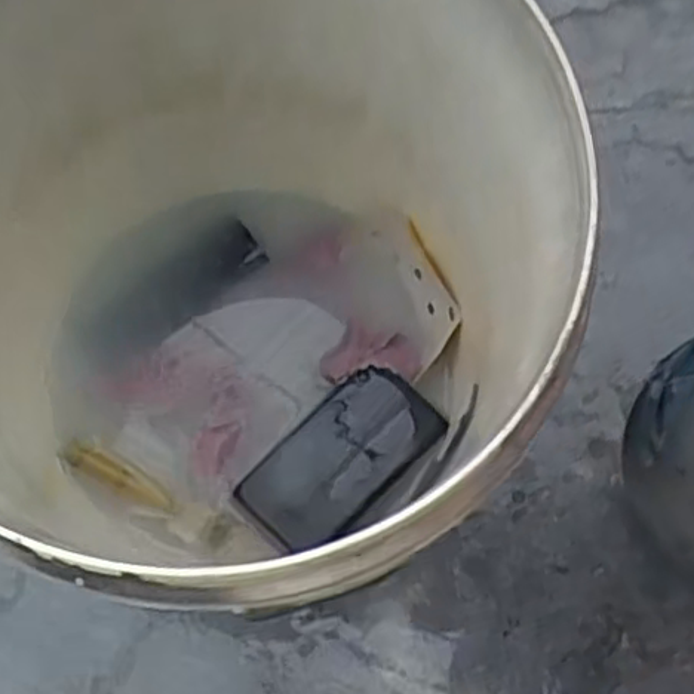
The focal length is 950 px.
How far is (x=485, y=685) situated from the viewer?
0.658 metres

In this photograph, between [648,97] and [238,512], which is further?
[648,97]

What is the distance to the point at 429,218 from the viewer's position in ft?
1.863

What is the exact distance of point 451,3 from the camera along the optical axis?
1.442ft

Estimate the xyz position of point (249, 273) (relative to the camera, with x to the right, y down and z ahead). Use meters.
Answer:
(-0.068, -0.051, 0.664)

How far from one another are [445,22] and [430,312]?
233mm

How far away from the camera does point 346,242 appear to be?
651mm

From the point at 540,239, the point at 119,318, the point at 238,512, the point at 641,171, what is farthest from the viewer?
the point at 641,171

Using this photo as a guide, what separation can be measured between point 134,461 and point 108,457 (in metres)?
0.017

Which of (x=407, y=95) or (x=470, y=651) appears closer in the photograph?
(x=407, y=95)

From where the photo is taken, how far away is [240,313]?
637 millimetres

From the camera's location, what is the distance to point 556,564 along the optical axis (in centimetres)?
68.7

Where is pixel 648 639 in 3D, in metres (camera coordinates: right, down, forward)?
(0.215, 0.209, 0.672)

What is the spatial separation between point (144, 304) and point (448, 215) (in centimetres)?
23.1

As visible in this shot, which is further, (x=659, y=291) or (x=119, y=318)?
(x=659, y=291)

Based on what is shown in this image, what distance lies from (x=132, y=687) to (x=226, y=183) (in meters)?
0.349

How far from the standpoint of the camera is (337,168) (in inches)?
25.82

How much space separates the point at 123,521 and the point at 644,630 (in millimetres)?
375

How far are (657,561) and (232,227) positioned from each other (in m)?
0.390

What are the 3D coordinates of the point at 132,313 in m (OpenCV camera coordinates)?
(-0.149, -0.023, 0.656)

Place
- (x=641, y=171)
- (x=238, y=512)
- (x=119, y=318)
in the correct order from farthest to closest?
(x=641, y=171) → (x=119, y=318) → (x=238, y=512)

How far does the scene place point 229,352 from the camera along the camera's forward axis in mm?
625

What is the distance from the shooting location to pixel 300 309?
0.648m
